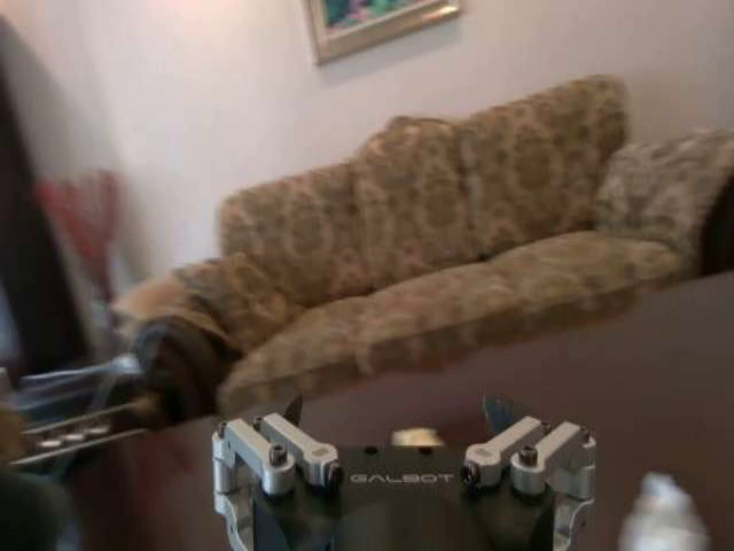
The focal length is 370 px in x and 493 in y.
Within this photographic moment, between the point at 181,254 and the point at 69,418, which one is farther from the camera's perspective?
the point at 181,254

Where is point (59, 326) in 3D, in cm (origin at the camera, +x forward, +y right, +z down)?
(218.4, -183.9, 20.3)

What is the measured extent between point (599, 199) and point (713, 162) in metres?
0.517

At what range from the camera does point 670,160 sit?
51.09 inches

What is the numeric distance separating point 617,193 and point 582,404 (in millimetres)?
1276

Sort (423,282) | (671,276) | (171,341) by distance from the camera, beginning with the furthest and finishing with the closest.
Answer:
(423,282), (171,341), (671,276)

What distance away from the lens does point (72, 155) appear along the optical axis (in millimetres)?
2212

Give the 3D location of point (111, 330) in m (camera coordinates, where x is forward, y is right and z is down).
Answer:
(2.088, -1.459, 0.208)

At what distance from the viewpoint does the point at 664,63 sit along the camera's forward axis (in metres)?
1.886

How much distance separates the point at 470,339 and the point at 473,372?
0.498 m

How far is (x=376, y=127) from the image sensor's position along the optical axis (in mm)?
2052

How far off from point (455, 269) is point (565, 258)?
45.7cm

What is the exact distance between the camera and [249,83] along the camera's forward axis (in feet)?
6.783

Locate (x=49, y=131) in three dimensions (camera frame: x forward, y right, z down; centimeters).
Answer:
(220.5, -190.8, -66.6)

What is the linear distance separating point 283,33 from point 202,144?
658 mm

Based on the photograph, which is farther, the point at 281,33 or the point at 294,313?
the point at 281,33

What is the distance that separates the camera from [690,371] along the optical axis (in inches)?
21.16

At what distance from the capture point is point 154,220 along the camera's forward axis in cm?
222.5

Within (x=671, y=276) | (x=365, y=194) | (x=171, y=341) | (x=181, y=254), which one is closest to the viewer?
(x=671, y=276)

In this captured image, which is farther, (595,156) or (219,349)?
(595,156)

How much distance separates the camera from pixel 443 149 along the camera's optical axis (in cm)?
178.3

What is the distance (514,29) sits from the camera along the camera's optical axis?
1.922 metres

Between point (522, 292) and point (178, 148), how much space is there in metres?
1.955
